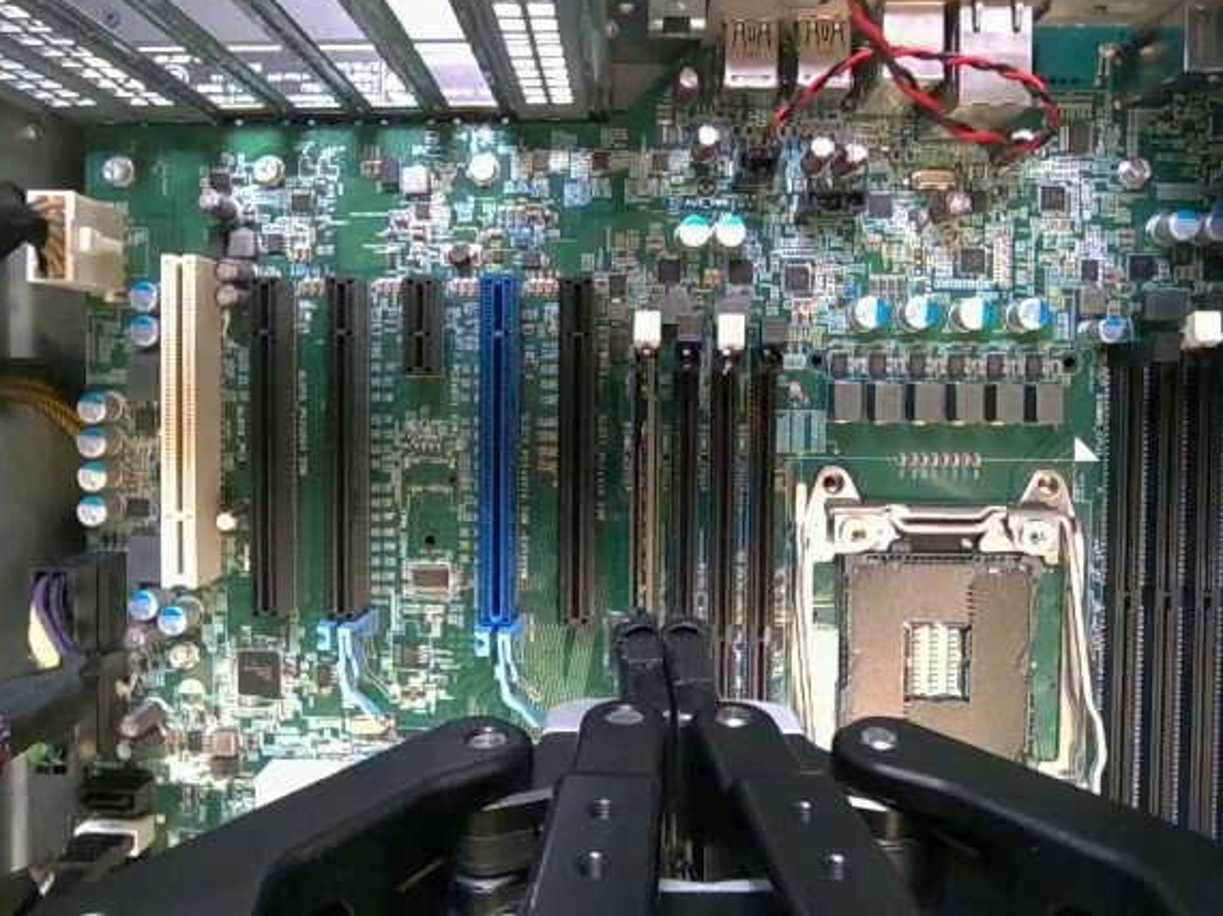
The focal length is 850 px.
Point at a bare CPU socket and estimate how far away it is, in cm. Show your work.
Pixel: (940, 627)
Edge pixels: (843, 651), (1025, 657)
Size in the image = sqrt((1025 - 843)^2 + (657 - 651)^2) = 182 px
Real size ≈ 4.8 cm
Depth = focal length * real size / size in the image = 850 * 4.8 / 182 = 22.4 cm
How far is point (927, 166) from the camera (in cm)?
22.1
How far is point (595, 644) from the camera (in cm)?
22.7
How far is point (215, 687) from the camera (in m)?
0.231
